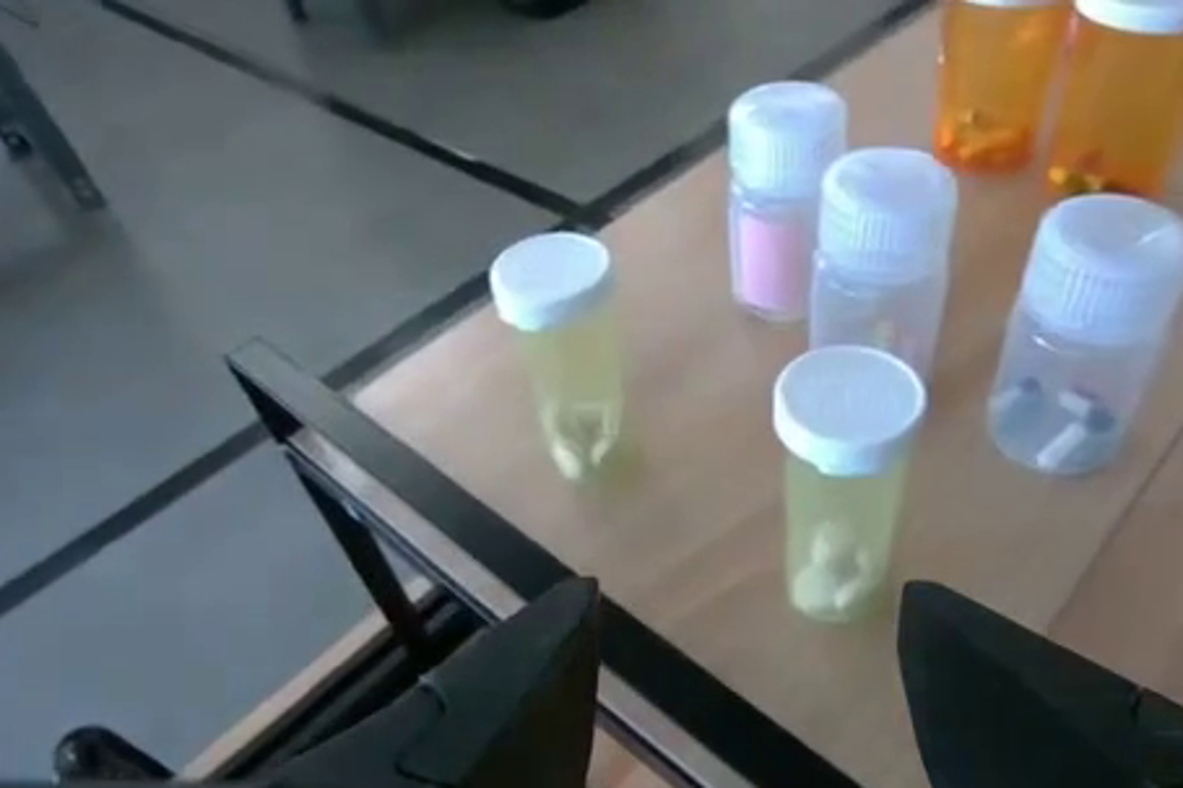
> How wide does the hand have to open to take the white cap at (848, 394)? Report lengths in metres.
0.025 m
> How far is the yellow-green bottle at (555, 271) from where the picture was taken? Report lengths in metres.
0.184 m
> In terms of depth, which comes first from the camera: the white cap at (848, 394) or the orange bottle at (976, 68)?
the white cap
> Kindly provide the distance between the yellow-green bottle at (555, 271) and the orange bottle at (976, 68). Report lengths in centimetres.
18.7 cm
